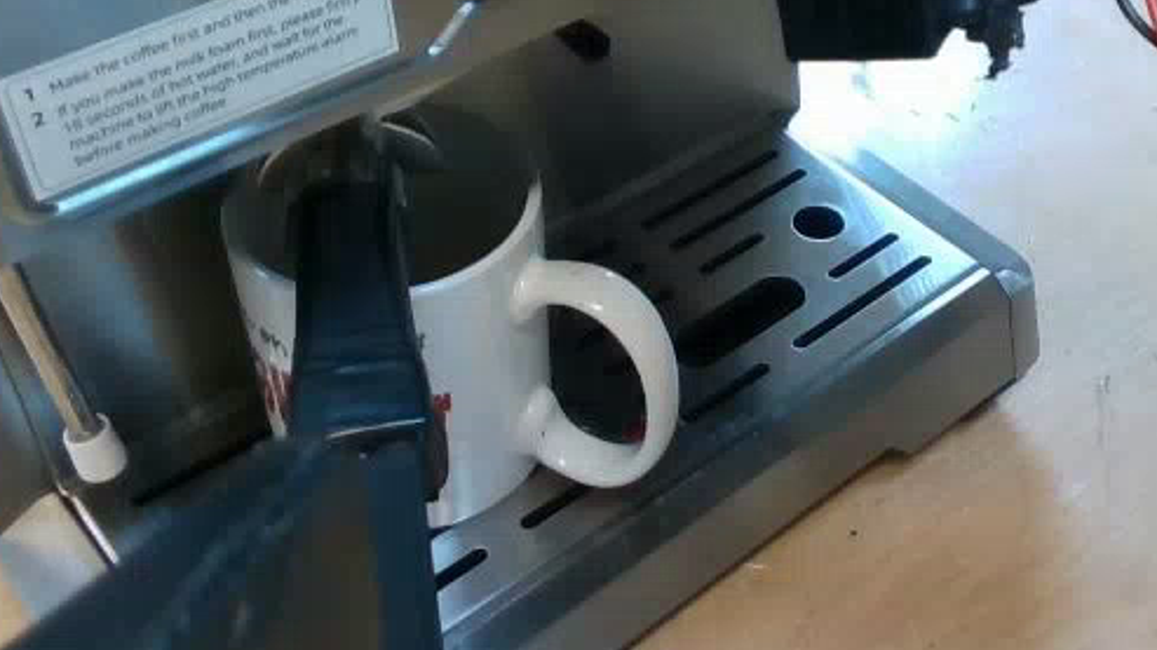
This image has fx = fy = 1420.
Q1. If the image is covered over from the bottom upward, is the white instruction label @ (212, 62) hidden before the steam wand @ (59, 393)?
A1. No

Q2. If the white mug @ (470, 310) stays put and the steam wand @ (59, 393) is nudged so they touch, which way is the steam wand @ (59, 393) nudged, left or right, as the camera sees it?
A2. Right

Q3. To move the view from the white instruction label @ (212, 62) over to the white mug @ (470, 310), should the camera pan left or right?
A3. Right

Q4. Scanning this image right to left, as in Arabic, would you reach the white instruction label @ (212, 62) after or before the centre?
A4. After

Q5. Suppose a person claims the steam wand @ (59, 393) is closer to the lens than the white instruction label @ (212, 62). Is that person wrong or right?
A5. Wrong

Q6. If the steam wand @ (59, 393) swapped spots with whatever lies at the centre of the frame, would the centre item head right or left?
A6. Left

